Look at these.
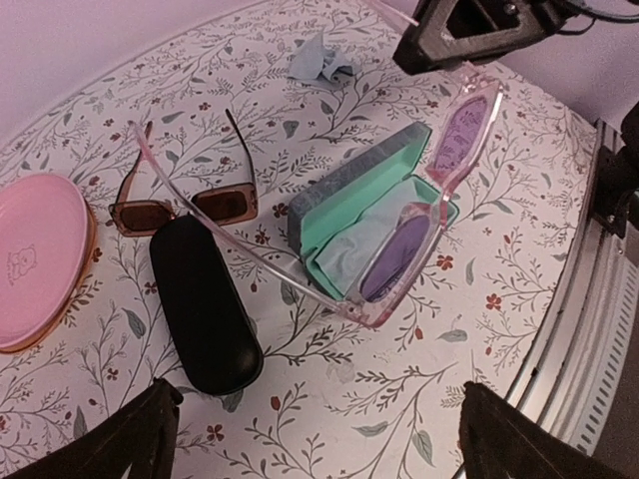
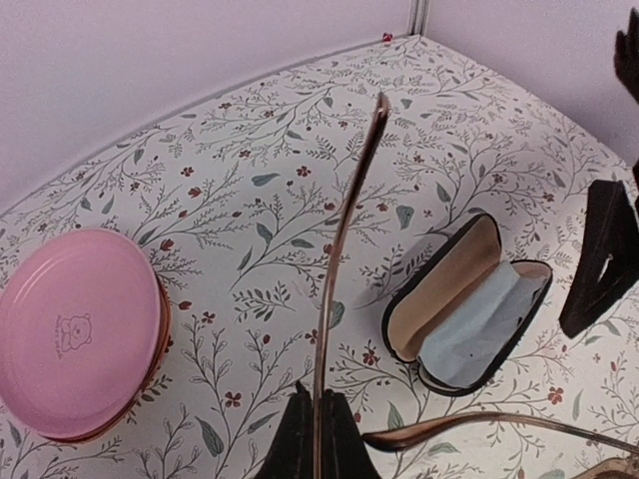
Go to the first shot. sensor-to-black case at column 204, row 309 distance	0.243 meters
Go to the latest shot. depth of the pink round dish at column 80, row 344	0.242 meters
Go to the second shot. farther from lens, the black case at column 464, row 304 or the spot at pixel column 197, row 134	The spot at pixel column 197, row 134
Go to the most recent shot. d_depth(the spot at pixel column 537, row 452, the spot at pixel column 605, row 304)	0.071 meters
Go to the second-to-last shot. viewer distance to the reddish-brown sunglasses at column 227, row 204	0.305 meters
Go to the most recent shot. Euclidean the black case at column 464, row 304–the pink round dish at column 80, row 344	0.338 meters
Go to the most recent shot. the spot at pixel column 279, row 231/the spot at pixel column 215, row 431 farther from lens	The spot at pixel column 279, row 231
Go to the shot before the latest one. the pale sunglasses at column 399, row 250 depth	0.159 meters
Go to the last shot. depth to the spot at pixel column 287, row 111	0.462 meters
